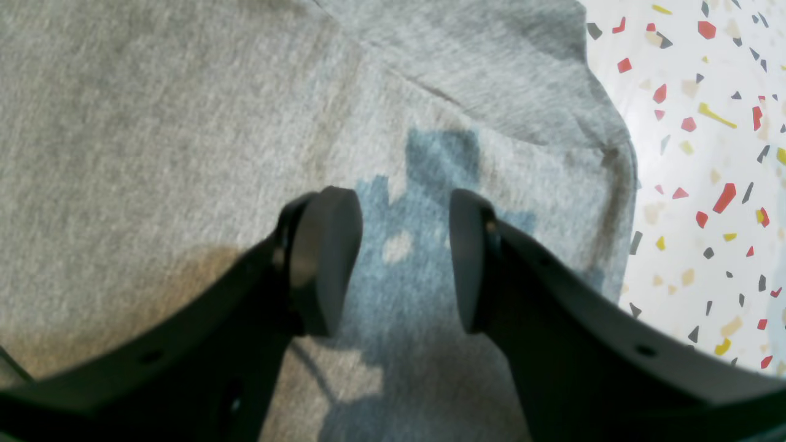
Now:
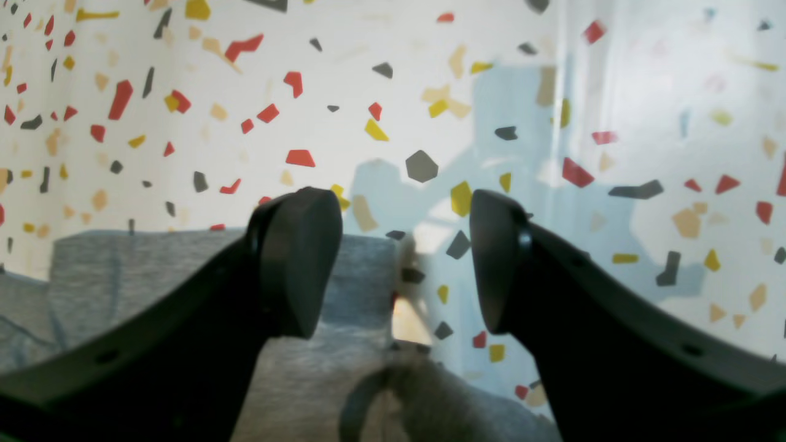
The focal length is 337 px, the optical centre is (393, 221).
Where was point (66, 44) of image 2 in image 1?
out of view
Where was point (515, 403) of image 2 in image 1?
hidden
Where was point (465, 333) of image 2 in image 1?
hidden
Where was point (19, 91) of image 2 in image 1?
out of view
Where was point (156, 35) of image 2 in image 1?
out of view
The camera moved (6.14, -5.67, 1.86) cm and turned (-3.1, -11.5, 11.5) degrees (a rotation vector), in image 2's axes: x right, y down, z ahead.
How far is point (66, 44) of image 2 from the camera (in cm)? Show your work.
In image 1: out of view, so can't triangulate
Depth by eye: about 17.2 cm
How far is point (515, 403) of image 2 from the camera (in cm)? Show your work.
In image 1: hidden, so can't triangulate
Depth by eye: about 15.4 cm
